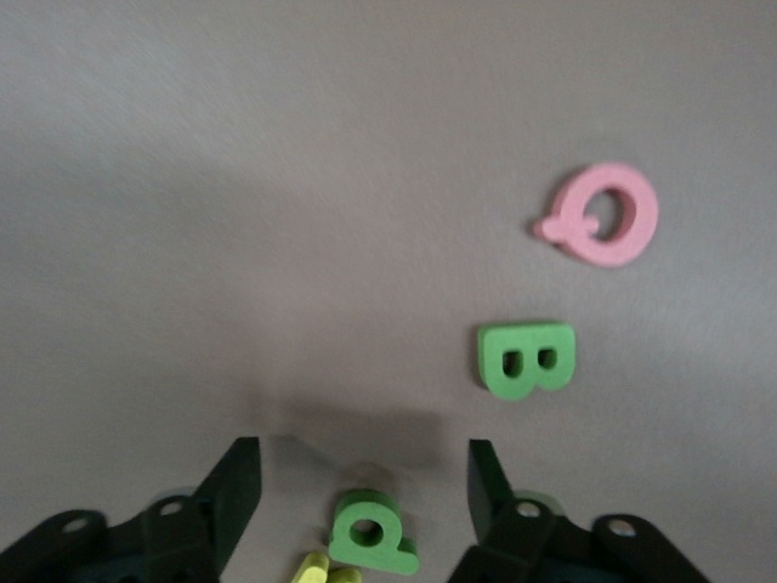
1. Where do I need to move, side to side and up and down, to be pointing at the green letter near column 370, row 535?
Needs 0.3 centimetres to the right and 2.4 centimetres down to point at the green letter near column 370, row 535.
